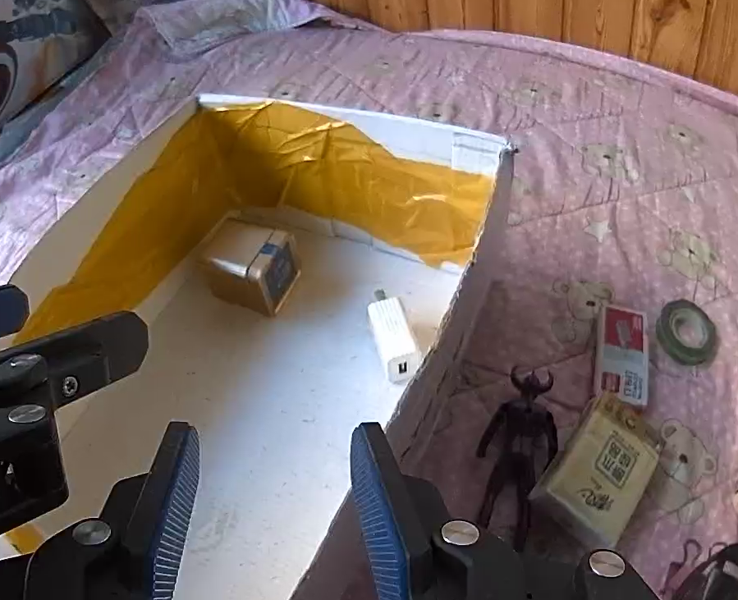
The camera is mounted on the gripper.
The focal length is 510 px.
Tell me the depth offset from the point at (694, 446) to the point at (624, 200). No need to be exact.
Answer: 5 inches
please estimate depth for the point at (403, 422)
No need to be exact.
Answer: 7 inches
Let me know the depth of the point at (465, 38). No need to be exact.
Answer: 24 inches
am i right that the point at (179, 114) is further from camera than the point at (71, 395)
Answer: Yes
